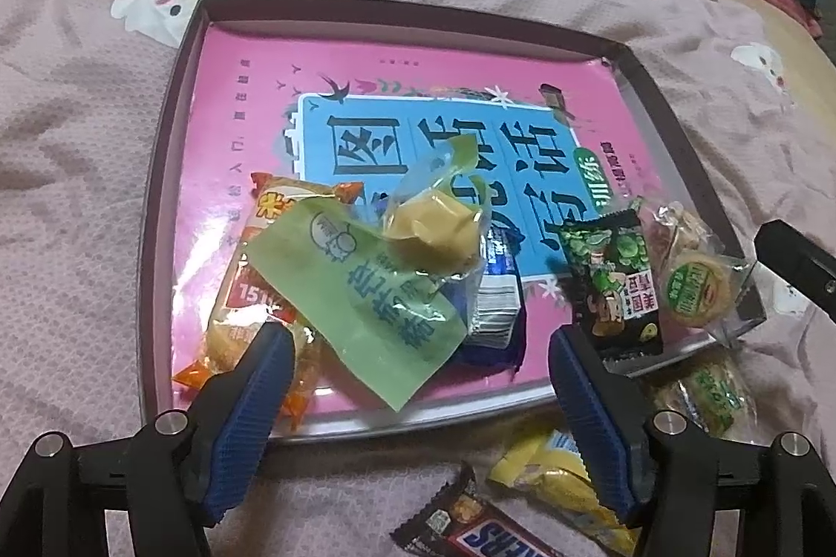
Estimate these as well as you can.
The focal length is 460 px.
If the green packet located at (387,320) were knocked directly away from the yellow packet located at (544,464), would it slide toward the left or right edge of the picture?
left
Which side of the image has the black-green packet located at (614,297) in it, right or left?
right
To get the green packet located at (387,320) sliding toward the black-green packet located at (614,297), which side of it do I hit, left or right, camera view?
left
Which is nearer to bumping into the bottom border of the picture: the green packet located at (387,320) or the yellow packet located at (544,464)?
the yellow packet
